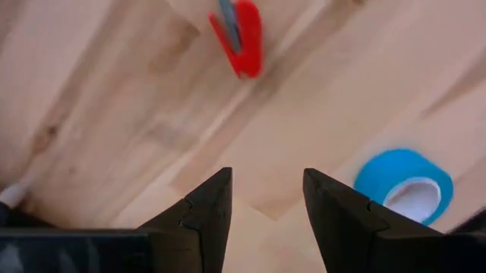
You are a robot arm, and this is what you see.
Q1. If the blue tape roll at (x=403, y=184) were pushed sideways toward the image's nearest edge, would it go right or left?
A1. Right

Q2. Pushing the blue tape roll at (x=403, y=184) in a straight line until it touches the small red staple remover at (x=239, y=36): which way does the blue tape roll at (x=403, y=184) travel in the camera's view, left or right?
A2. Left

